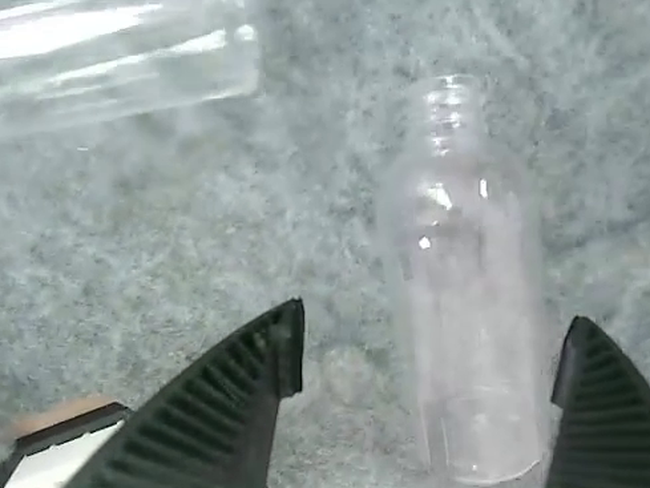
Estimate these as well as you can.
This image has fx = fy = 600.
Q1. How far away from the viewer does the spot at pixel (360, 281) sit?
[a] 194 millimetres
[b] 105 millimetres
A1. [a] 194 millimetres

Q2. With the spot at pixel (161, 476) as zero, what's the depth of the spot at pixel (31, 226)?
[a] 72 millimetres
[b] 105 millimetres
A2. [b] 105 millimetres

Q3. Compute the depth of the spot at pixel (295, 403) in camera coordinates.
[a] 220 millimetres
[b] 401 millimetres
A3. [a] 220 millimetres

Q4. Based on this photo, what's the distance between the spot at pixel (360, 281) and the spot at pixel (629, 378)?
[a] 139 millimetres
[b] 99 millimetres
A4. [b] 99 millimetres

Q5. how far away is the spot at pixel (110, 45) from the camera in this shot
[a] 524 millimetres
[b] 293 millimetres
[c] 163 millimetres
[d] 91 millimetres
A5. [c] 163 millimetres

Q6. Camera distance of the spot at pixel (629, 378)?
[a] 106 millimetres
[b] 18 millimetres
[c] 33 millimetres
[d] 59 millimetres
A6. [a] 106 millimetres

